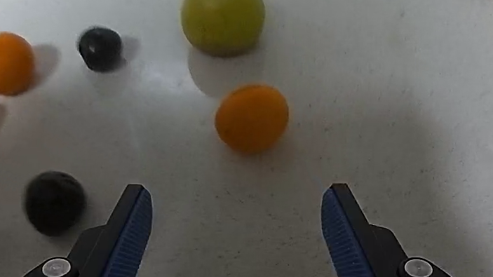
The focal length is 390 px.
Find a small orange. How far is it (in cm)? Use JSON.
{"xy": [249, 121], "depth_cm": 17.3}
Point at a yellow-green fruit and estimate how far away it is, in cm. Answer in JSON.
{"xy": [222, 9], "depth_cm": 20.8}
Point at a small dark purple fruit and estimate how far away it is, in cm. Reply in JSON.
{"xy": [56, 199], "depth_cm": 15.1}
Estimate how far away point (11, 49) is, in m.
0.20
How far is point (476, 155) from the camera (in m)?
0.18
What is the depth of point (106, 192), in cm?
17.5
